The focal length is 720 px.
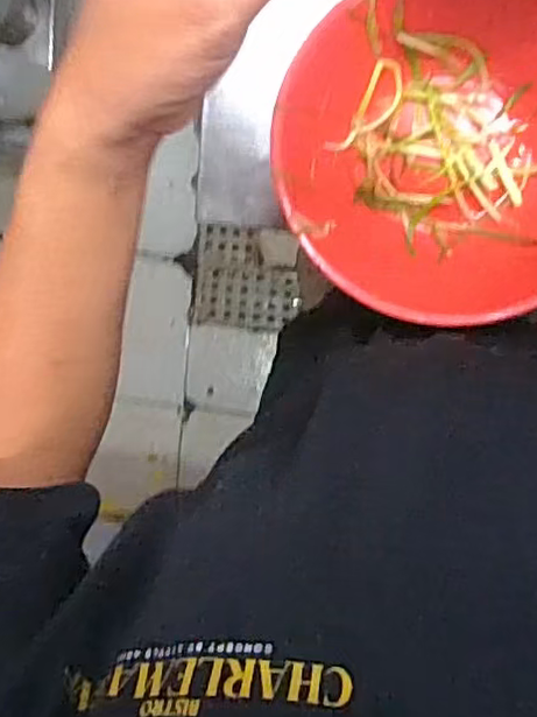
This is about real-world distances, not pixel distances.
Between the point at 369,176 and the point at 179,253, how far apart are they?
1.015 metres

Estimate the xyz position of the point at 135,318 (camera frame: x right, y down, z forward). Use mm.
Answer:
(-273, -86, 1477)

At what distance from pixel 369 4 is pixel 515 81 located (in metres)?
0.115

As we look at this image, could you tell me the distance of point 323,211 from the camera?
1.515ft

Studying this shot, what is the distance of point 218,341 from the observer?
1.490 meters

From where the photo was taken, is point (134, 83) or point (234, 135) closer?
point (134, 83)

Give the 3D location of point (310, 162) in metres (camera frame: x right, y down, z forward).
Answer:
(0.027, -0.130, 0.459)

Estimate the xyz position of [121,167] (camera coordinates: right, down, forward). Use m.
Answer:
(-0.061, -0.079, 0.289)

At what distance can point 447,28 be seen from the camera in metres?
0.450

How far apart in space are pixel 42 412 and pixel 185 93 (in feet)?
0.562

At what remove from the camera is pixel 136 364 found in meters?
1.487

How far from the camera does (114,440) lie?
1.498 m

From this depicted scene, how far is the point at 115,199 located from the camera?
300 mm

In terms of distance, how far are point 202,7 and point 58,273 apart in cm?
13.0

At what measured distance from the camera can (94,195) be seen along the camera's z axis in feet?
0.954

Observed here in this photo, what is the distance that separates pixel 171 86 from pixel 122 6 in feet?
0.106

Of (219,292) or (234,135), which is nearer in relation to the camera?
(234,135)

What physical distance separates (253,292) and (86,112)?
1.198 metres

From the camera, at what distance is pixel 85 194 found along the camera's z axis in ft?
0.945

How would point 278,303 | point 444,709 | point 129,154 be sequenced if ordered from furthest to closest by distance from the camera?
1. point 278,303
2. point 444,709
3. point 129,154

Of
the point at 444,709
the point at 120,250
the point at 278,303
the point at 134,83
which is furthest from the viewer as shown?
the point at 278,303

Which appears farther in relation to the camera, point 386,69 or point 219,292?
point 219,292

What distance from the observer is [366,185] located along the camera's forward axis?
491 millimetres
